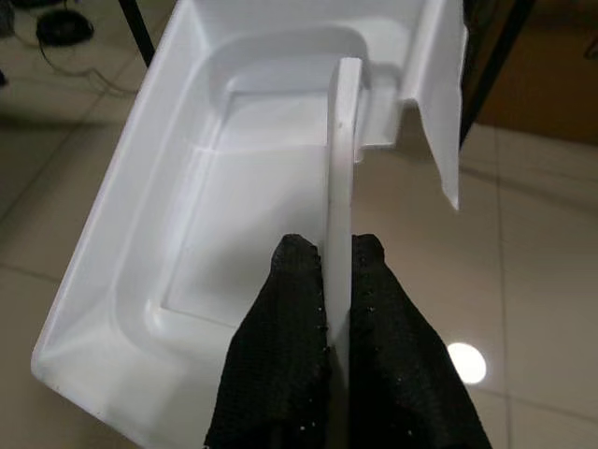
please estimate depth for the white foam tray at (234, 216)
Round it. Say it as you would aloud.
sixteen centimetres
Depth of the spot at (109, 326) from the viewer? Round it. Say it as you would aloud.
fifteen centimetres
What distance separates the white foam tray at (234, 216) from the spot at (541, 151)? Round it. Say it as you would aloud.
one hundred centimetres
Pick the nearer of the spot at (186, 161) and the spot at (28, 189).
the spot at (186, 161)
What distance is the spot at (42, 369) from the camera at? Round it. Say it as you would aloud.
fourteen centimetres
Along the viewing direction, how far away is the spot at (491, 192)? Round it. Say it as you would aloud.
eighty-seven centimetres
I need the actual distance from the spot at (144, 329) to the spot at (186, 161), not the on-screen one. Round it. Say it as you would aloud.
eight centimetres
